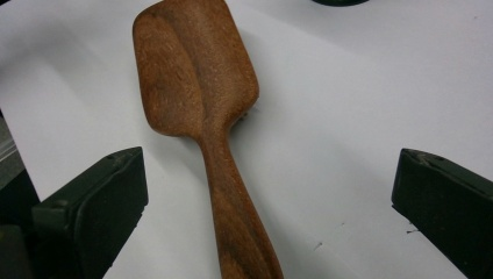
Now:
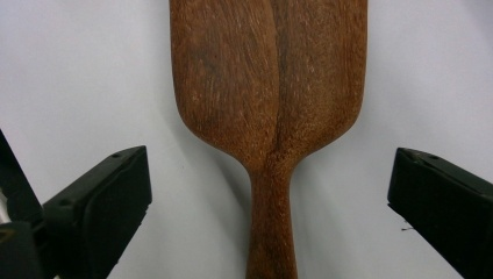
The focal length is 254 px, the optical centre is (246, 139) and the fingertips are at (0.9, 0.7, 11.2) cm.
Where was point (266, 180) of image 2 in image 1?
[206, 138]
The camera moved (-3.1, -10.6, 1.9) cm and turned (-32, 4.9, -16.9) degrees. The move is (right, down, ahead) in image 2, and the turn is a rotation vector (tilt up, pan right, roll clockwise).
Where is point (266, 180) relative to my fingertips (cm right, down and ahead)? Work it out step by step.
In image 1: (206, 138)
Lens distortion: small
Without the rotation = (206, 138) rotated by (32, -4.9, 16.9) degrees = (200, -40)
Parallax in y = -40 - 180 = -220 px
Pixels from centre = -40 - 139 = -179 px
Depth = (focal length * move down - pixels from centre * move ahead) / parallax = (254 * (-10.6) - (-179) * 1.9) / (-220) = (-2692.4 - (-340.1)) / (-220) = -2352.3 / (-220) = 10.7 cm
Right of the camera = (x - centre x) * depth / focal length = (266 - 246) * 10.7 / 254 = 0.8 cm
Down from the camera = (y - centre y) * depth / focal length = (180 - 139) * 10.7 / 254 = 1.7 cm
Offset = (right, down, depth) - fingertips = (0.8, 1.7, 10.7) - (0.9, 0.7, 11.2) = (-0.1, 1.0, -0.5) cm
Would closing now pinch that exact spot? yes
